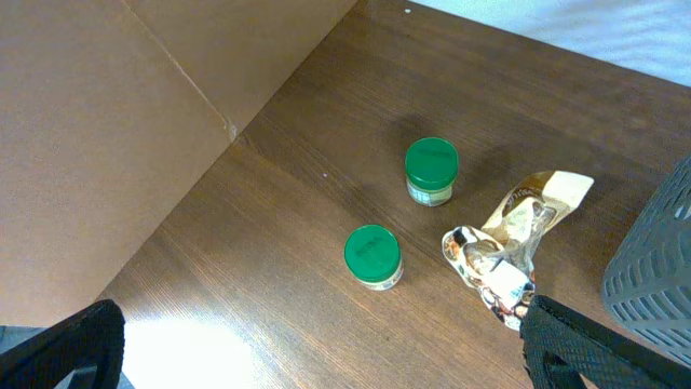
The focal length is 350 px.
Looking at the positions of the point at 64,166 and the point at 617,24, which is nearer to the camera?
the point at 64,166

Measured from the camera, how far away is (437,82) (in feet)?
1.945

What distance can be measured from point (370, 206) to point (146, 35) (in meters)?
0.370

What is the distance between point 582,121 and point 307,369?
0.522m

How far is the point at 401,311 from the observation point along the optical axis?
1.499 ft

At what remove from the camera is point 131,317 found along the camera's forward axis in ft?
1.757

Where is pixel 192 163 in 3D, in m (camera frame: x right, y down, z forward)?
(-0.258, -0.053, 0.587)

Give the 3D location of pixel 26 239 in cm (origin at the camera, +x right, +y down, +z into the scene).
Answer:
(-39.9, 5.5, 43.3)

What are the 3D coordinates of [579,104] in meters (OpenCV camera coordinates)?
(0.351, -0.137, 0.523)

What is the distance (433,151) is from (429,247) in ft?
0.435

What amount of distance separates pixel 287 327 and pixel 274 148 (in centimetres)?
29.6

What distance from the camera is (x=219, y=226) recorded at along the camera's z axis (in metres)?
0.568

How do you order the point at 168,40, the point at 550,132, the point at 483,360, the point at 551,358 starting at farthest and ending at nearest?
the point at 550,132
the point at 168,40
the point at 483,360
the point at 551,358

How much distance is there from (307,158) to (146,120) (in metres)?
0.240

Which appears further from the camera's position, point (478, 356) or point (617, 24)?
point (617, 24)

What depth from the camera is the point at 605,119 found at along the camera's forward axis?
505mm

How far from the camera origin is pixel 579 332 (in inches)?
2.93

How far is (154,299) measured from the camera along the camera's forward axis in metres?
0.539

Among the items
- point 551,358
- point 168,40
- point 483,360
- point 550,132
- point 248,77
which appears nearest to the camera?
point 551,358

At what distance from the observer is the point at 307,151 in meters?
0.592

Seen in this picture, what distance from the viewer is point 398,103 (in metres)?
0.593

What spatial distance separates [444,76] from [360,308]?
1.328 feet

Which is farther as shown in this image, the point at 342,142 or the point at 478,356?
the point at 342,142
